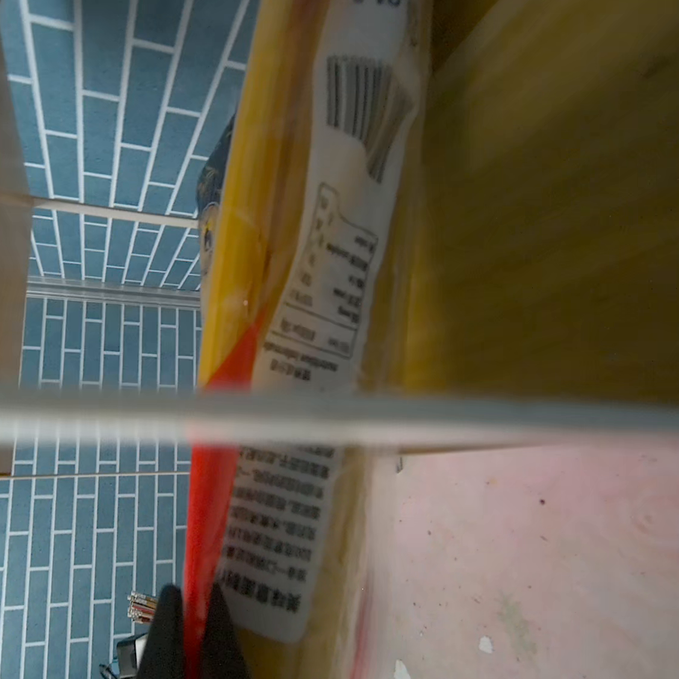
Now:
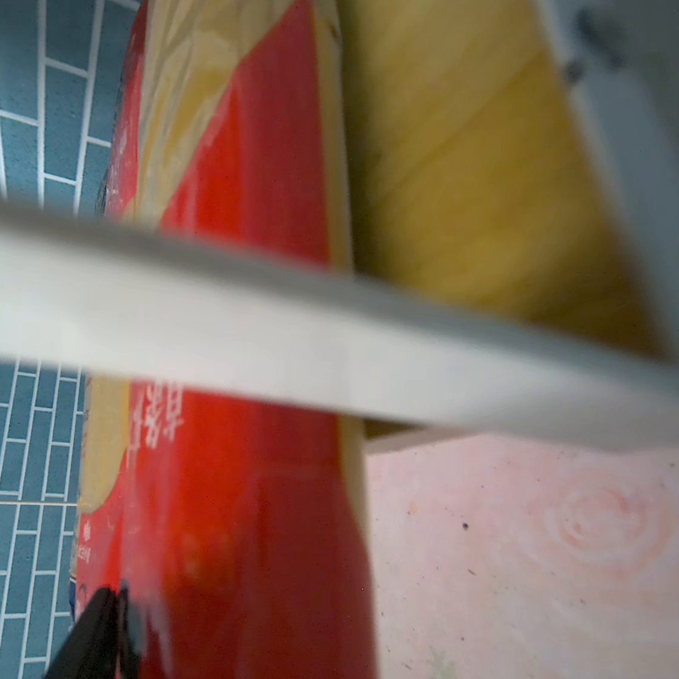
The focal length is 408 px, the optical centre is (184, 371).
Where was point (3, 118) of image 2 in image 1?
[86, 97]
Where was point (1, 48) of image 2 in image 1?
[90, 34]
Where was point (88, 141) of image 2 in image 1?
[167, 111]
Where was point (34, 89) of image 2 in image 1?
[119, 69]
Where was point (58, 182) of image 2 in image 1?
[133, 150]
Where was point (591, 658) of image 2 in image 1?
[643, 614]
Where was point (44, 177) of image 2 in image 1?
[121, 147]
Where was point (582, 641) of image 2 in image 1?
[637, 602]
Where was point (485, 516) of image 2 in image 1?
[562, 496]
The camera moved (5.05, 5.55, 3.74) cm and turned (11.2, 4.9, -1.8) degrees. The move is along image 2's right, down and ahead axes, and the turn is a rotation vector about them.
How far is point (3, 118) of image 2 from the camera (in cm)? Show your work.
In image 1: (86, 97)
Lens distortion: small, but non-square pixels can throw off triangulation
Depth ≈ 39.5 cm
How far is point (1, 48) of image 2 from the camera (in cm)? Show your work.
In image 1: (90, 34)
Lens distortion: small, but non-square pixels can throw off triangulation
Depth ≈ 33.6 cm
